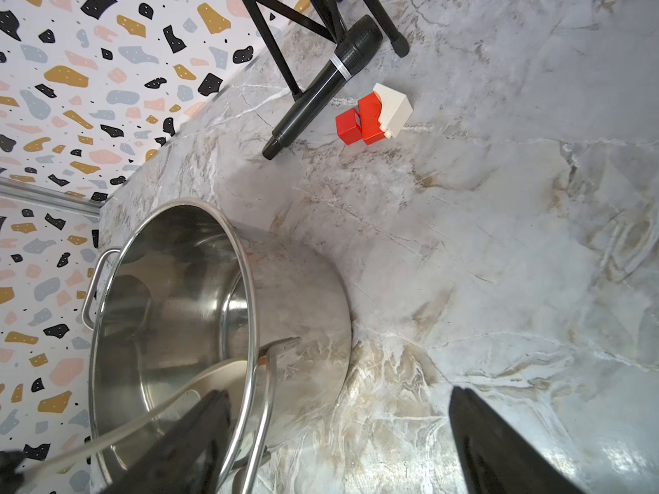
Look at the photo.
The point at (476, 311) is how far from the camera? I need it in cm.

27.2cm.

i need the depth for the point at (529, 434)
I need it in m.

It's about 0.236m away.

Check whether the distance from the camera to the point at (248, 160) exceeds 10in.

Yes.

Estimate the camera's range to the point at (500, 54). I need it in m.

Its depth is about 0.296m.

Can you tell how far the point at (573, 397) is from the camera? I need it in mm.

224mm from the camera.

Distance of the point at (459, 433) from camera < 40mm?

No.

